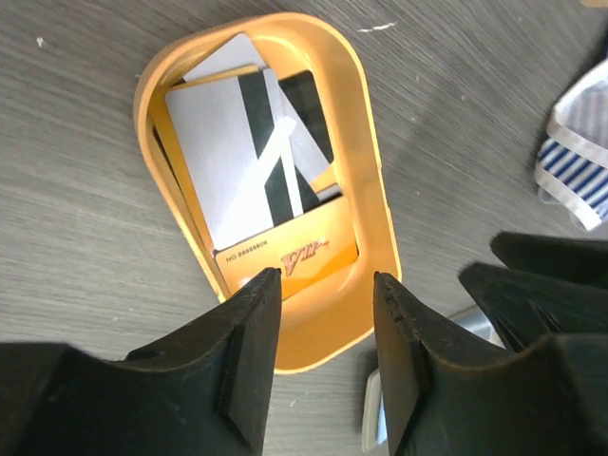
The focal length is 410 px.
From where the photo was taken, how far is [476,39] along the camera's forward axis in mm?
254

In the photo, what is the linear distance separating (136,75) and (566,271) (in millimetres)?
236

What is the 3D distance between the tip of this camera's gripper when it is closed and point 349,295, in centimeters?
12.9

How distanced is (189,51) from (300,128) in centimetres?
6.7

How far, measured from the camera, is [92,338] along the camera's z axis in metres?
0.229

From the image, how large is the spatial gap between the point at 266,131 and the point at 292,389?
20.1cm

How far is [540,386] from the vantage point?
0.035 meters

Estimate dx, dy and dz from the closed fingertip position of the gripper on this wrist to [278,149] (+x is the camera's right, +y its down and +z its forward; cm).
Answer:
(-2.1, -6.0, 7.0)

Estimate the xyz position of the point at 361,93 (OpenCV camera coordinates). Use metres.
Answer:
(0.028, -0.064, 0.194)

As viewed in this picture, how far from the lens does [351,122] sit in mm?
213

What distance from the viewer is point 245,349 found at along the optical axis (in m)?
0.089

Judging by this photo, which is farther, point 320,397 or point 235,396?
point 320,397

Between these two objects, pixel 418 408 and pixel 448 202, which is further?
pixel 448 202

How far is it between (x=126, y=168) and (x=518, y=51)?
26.1 centimetres

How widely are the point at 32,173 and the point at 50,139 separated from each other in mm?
17

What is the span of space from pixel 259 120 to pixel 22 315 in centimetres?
15.1

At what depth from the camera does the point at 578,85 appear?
30.4cm

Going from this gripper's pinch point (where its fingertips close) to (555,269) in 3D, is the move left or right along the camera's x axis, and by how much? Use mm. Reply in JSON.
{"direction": "right", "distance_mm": 130}

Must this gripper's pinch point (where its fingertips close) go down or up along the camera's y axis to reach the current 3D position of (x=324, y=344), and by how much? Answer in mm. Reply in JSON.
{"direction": "down", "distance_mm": 53}

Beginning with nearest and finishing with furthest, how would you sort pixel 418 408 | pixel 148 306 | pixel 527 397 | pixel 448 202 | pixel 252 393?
1. pixel 527 397
2. pixel 418 408
3. pixel 252 393
4. pixel 148 306
5. pixel 448 202

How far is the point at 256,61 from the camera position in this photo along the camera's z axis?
0.197 m

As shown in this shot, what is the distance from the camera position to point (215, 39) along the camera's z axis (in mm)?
181

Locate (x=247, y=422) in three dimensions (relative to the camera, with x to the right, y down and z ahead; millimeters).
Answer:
(-12, 43, 91)

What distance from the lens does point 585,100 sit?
1.018 feet

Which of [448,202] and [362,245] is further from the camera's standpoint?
[448,202]

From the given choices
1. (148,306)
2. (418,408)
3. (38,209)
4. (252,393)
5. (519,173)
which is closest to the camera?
(418,408)

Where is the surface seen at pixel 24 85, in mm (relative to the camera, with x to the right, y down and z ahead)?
(-113, -57, 173)
